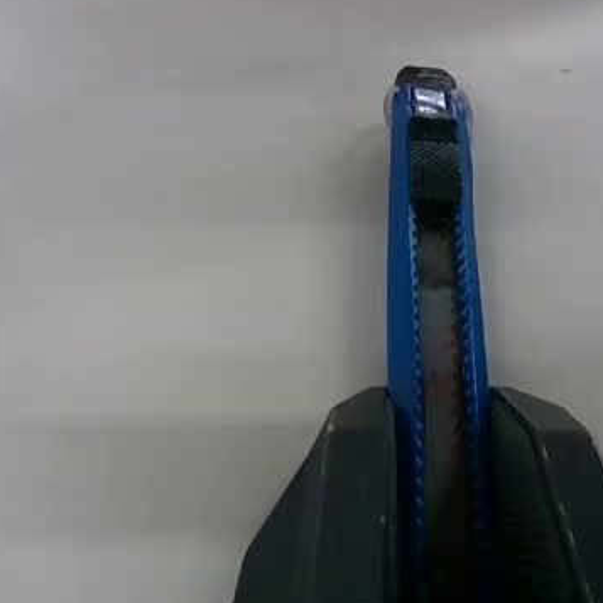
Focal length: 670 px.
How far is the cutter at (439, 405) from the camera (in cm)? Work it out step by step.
Actual size ≈ 1.3 cm
Edges: (395, 408), (491, 402)
Apparent size = √((491 − 395)² + (408 − 402)²) = 96 px
Distance from the camera = focal length × actual size ÷ apparent size = 670 × 1.3 ÷ 96 = 9.1 cm
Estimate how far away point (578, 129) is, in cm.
13.1
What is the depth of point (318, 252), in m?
0.117
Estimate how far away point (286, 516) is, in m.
0.069
